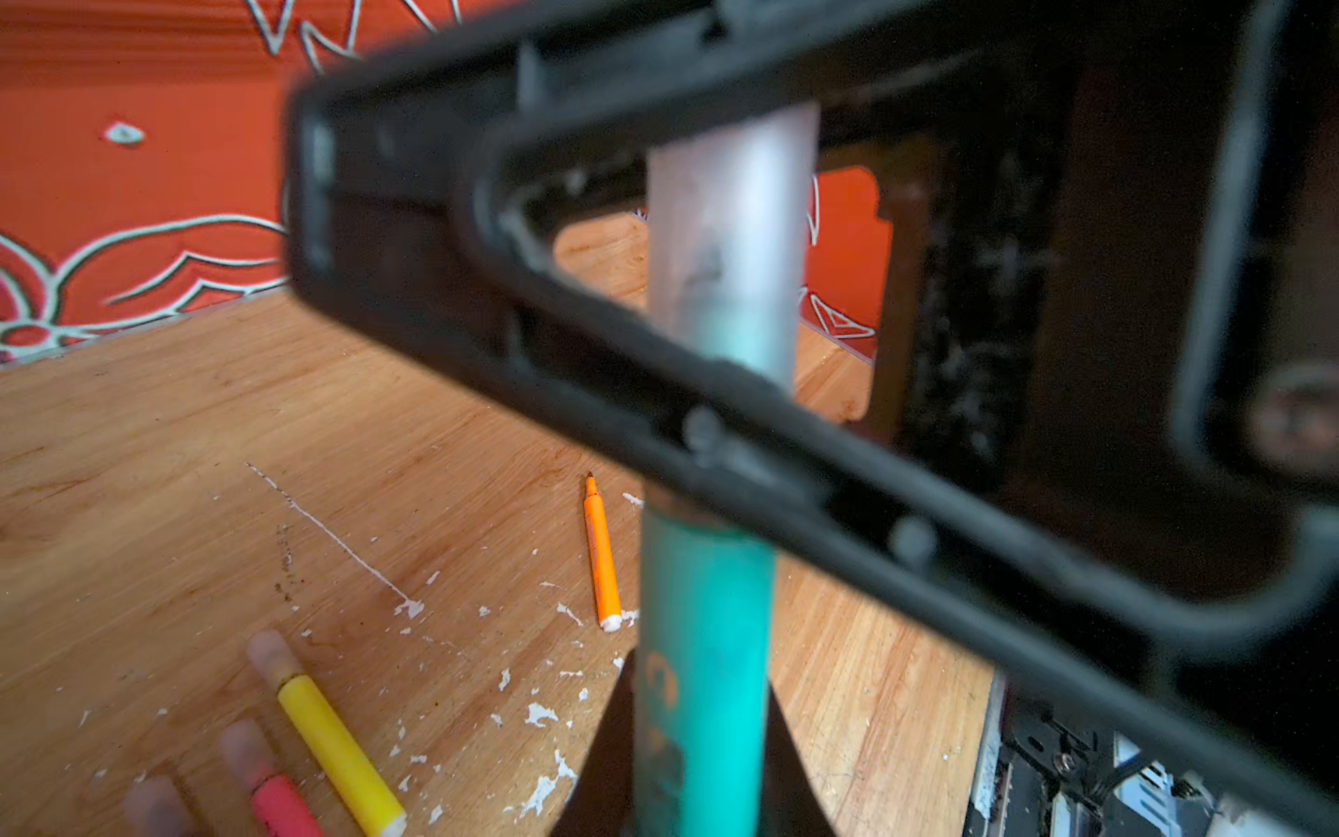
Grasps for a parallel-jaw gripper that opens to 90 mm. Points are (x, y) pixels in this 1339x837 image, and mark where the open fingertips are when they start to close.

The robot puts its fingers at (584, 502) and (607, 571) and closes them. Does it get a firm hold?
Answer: No

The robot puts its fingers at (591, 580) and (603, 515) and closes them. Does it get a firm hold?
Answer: No

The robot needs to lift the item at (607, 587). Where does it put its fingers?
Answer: [[573, 547], [620, 541]]

